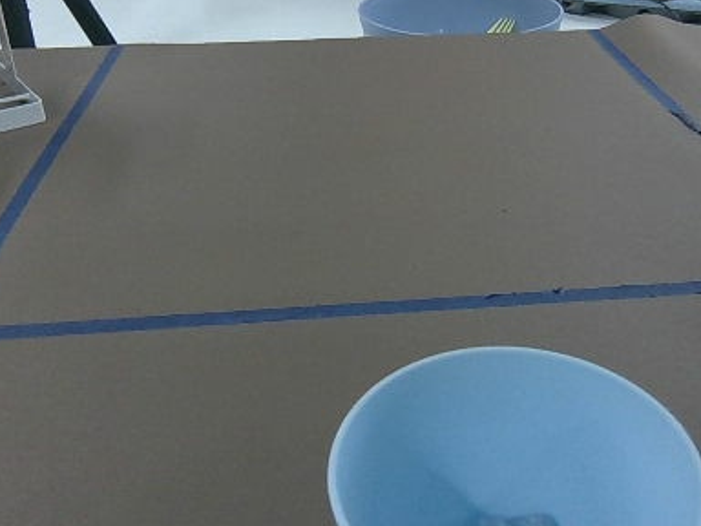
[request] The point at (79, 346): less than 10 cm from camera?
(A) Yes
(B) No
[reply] (B) No
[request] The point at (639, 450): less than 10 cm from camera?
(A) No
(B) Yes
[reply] (A) No
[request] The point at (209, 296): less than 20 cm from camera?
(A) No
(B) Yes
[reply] (A) No
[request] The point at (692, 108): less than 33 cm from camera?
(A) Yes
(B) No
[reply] (B) No
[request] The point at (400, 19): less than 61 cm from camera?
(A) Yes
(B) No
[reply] (B) No
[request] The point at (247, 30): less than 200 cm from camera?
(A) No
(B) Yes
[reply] (B) Yes
